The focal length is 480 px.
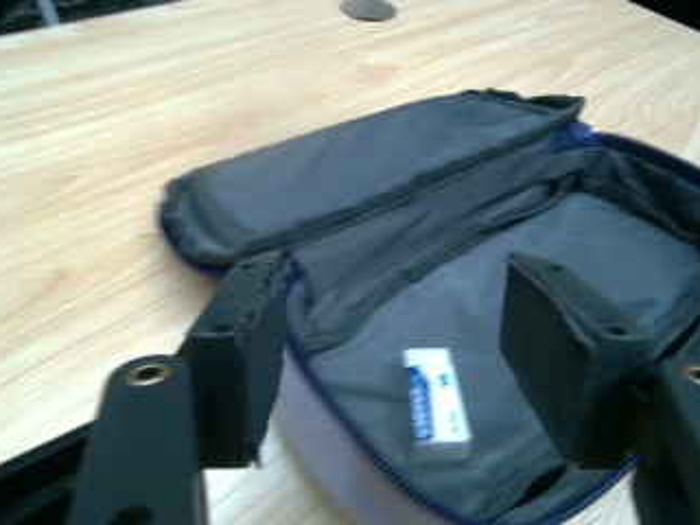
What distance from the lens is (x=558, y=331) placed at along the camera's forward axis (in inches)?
3.10

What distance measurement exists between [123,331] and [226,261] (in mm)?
60

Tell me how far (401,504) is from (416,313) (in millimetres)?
92

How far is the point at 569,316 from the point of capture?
7.7cm

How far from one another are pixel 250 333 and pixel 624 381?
0.057 metres

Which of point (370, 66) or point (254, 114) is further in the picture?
point (370, 66)

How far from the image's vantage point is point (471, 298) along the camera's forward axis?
0.214 metres

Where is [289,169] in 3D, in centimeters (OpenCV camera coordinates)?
(-2.9, -4.5, 22.9)

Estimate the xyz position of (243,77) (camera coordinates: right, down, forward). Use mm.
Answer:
(-73, -128, 327)

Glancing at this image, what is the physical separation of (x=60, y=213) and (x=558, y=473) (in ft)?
0.811

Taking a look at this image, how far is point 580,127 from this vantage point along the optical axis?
0.251 m

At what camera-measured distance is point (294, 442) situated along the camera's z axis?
0.175 metres

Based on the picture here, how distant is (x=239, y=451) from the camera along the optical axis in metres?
0.075

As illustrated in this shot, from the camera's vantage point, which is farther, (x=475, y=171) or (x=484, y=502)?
(x=475, y=171)

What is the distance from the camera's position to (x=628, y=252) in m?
0.233

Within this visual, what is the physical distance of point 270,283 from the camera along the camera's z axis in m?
0.091

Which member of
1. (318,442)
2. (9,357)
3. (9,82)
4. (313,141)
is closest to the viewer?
(318,442)

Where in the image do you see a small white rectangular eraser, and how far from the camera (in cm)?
[436, 399], 16.8 cm
